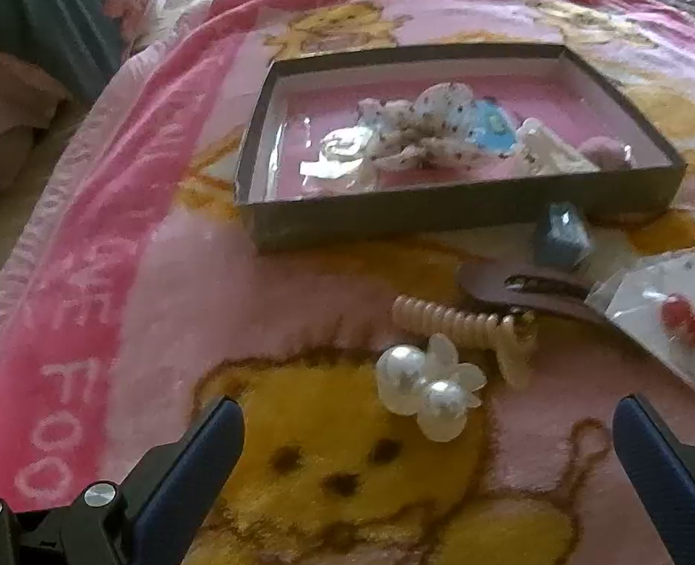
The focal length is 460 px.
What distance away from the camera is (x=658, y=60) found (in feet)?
1.467

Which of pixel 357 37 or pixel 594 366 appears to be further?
pixel 357 37

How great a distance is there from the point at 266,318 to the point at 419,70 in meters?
0.304

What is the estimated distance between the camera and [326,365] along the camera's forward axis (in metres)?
0.222

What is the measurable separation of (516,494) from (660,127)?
378mm

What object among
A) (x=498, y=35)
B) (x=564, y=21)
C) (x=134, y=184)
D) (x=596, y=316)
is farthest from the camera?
(x=564, y=21)

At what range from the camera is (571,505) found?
158 millimetres

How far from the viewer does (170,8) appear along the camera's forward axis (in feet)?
2.692

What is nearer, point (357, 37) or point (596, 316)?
point (596, 316)

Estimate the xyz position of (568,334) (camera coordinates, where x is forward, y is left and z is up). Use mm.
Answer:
(207, -109, -26)

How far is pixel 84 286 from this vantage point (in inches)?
11.48

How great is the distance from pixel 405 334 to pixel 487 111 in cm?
23.6

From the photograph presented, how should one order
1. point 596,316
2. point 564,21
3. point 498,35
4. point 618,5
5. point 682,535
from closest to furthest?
point 682,535 < point 596,316 < point 498,35 < point 564,21 < point 618,5

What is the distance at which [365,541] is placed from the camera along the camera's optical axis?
16.5 cm

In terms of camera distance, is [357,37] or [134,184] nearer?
[134,184]

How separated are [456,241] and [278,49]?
0.401m

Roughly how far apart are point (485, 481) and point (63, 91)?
55.1 centimetres

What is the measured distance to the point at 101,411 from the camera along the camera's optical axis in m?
0.225

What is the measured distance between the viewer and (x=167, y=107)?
455 millimetres

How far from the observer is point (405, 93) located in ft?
1.319

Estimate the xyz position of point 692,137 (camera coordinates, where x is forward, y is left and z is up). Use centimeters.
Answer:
(33.1, -32.8, 14.4)

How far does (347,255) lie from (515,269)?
0.330ft

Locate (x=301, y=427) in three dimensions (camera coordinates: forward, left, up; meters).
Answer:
(0.201, 0.022, -0.066)
